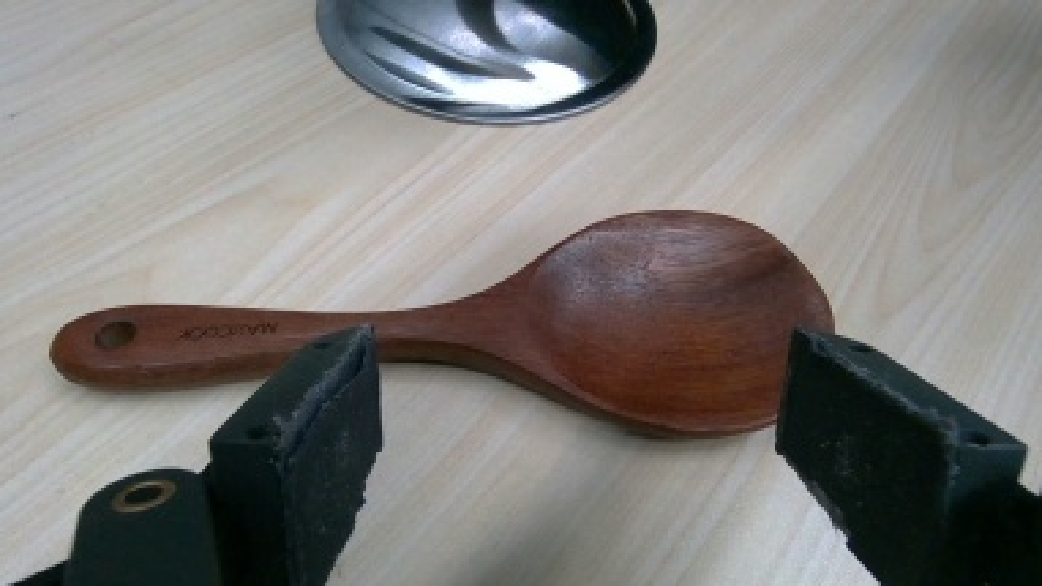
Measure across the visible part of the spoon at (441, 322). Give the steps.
Real size ~ 21.7 cm
Opposite edges: (72, 322), (830, 322)
Apparent size = 830 - 72 = 758 px
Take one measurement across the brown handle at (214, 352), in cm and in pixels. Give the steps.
Real size ~ 2.1 cm
Opposite edges: (214, 309), (214, 382)
Apparent size = 382 - 309 = 73 px
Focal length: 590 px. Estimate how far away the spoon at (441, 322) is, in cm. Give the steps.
Depth = focal length * real size / apparent size = 590 * 21.7 / 758 = 16.9 cm
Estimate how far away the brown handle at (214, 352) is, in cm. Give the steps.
Depth = focal length * real size / apparent size = 590 * 2.1 / 73 = 17.0 cm
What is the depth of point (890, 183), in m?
0.23
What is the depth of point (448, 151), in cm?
22.0
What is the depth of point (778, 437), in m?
0.10
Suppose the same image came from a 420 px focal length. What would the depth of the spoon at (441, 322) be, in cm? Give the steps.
Depth = focal length * real size / apparent size = 420 * 21.7 / 758 = 12.0 cm
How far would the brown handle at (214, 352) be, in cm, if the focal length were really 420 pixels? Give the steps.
Depth = focal length * real size / apparent size = 420 * 2.1 / 73 = 12.1 cm
